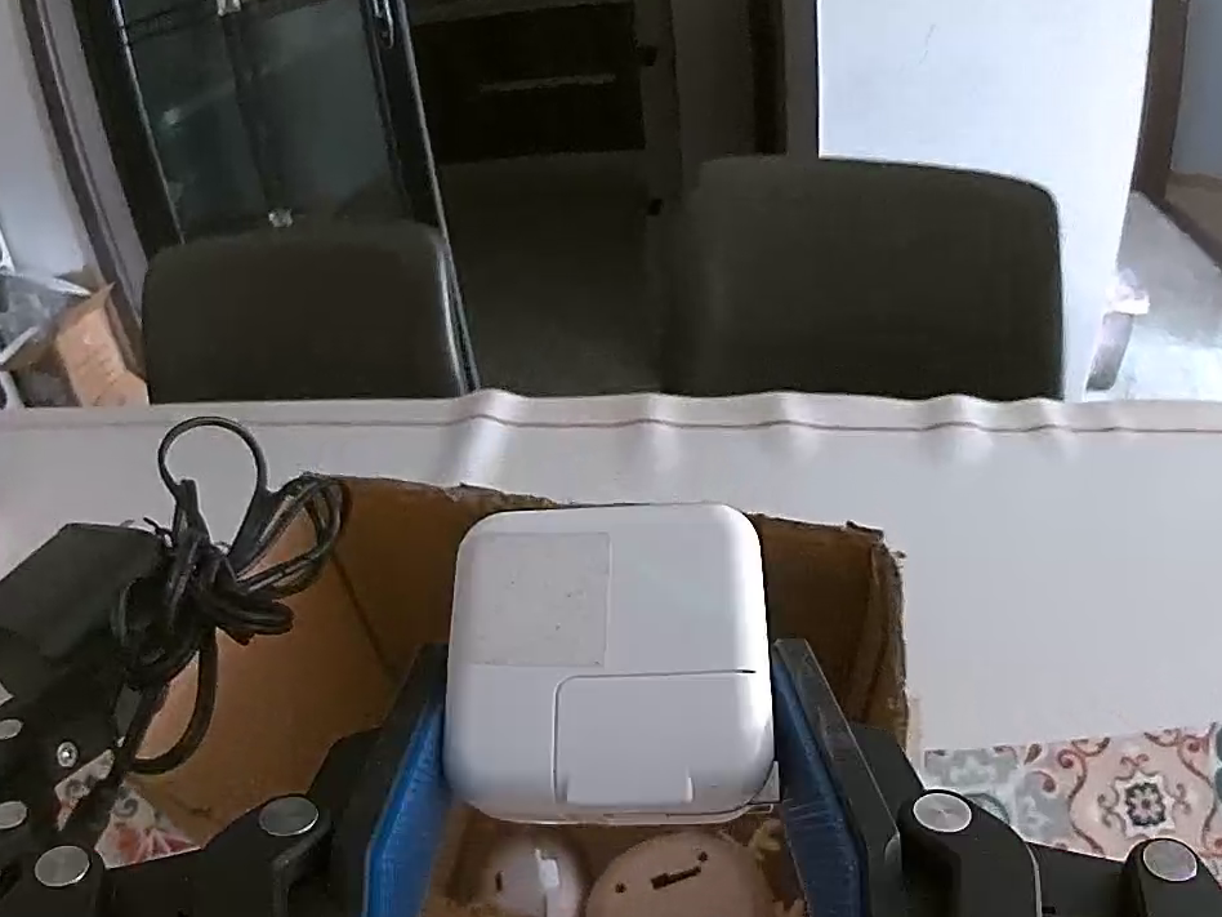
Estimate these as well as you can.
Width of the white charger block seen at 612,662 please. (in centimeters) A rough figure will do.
4cm
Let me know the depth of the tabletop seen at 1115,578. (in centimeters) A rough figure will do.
41cm
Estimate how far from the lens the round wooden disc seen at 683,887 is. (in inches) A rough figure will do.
10in
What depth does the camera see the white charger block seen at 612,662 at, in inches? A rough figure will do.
4in
